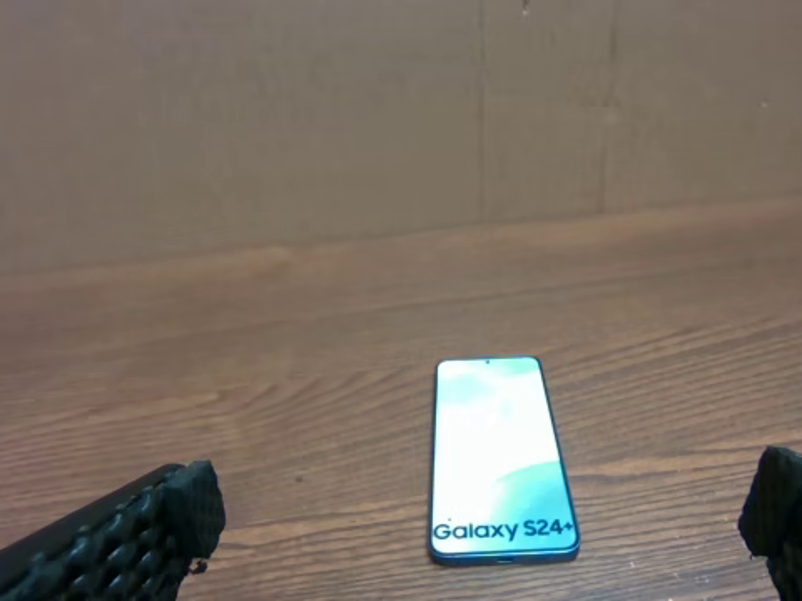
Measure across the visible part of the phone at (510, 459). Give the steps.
Real size ≈ 7.3 cm
Edges: (433, 463), (560, 458)
Size in pixels = √((560 - 433)² + (463 - 458)²) = 127 px
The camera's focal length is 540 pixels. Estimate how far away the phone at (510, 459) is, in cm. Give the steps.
Depth = focal length · real size / size in pixels = 540 · 7.3 / 127 = 31.0 cm
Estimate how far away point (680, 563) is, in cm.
26.3
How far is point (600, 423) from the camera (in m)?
0.349
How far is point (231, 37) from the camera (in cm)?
50.9
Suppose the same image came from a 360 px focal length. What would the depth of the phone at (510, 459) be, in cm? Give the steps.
Depth = focal length · real size / size in pixels = 360 · 7.3 / 127 = 20.7 cm
